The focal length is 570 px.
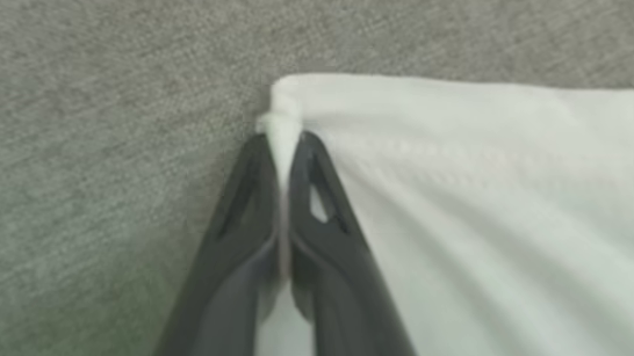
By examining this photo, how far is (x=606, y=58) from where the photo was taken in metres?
0.107

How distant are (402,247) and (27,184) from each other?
64 millimetres

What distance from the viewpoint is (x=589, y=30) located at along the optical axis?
0.106 m

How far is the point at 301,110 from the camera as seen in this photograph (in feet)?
0.317

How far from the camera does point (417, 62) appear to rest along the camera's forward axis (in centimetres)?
10.0

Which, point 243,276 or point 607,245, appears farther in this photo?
point 607,245

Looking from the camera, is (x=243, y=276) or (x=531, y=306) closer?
(x=243, y=276)

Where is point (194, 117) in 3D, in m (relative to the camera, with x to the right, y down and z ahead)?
(-0.021, -0.010, 0.093)

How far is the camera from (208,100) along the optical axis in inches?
3.68

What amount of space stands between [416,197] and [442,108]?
0.054ft

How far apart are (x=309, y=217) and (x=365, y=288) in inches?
0.60

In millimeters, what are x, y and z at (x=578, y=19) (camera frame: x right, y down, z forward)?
(48, -29, 105)

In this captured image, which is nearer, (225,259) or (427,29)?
(225,259)

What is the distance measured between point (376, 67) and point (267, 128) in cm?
2.2

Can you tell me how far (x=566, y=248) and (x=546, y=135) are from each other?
0.020 m

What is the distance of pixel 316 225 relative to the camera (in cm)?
8.5

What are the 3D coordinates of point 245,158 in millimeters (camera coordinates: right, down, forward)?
(-12, -3, 92)

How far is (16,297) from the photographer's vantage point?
0.290ft

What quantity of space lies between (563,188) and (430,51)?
34mm

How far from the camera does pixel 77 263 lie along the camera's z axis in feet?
0.295

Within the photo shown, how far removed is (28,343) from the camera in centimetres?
8.9
